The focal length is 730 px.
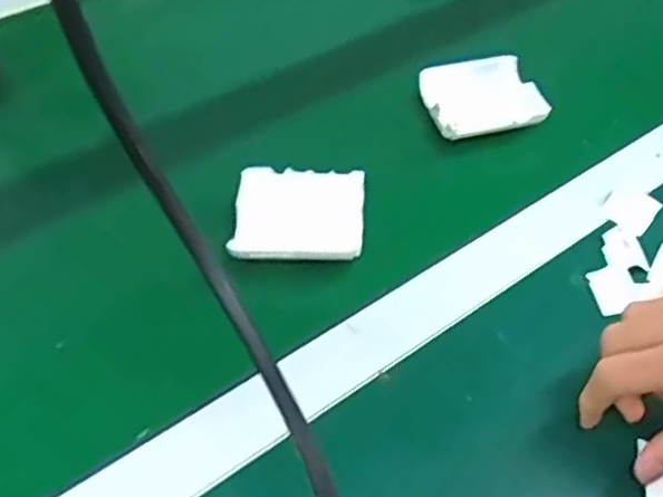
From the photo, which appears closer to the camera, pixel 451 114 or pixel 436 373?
pixel 436 373

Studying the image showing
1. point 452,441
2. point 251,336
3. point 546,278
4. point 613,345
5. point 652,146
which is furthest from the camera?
point 652,146

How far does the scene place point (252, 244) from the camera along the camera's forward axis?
0.453 meters

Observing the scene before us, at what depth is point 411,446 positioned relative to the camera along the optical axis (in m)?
0.399

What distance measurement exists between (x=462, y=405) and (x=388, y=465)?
0.052 m

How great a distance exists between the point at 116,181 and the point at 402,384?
22.9 centimetres

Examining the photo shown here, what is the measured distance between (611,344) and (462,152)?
0.243m

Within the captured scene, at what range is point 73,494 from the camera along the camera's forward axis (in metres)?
0.386

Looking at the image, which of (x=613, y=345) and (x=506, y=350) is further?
(x=506, y=350)

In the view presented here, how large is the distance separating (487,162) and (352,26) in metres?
0.219

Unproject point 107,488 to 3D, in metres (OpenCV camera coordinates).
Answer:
(-0.111, 0.121, 0.387)

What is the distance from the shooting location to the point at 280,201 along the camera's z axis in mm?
471

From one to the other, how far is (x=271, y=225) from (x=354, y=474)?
6.22 inches

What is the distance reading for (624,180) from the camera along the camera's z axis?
0.499 metres

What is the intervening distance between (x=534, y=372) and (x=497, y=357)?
0.023 m

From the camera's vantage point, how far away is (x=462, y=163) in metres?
0.565

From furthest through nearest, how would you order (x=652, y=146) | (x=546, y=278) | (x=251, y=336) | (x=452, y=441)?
(x=652, y=146)
(x=546, y=278)
(x=452, y=441)
(x=251, y=336)

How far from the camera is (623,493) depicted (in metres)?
0.373

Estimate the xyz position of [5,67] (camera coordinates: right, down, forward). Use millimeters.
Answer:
(-231, -130, 562)

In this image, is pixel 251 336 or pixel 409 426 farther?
pixel 409 426

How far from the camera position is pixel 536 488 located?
0.382 meters

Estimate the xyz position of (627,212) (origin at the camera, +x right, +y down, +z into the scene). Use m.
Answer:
(0.202, -0.024, 0.478)

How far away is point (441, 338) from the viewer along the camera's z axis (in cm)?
42.6
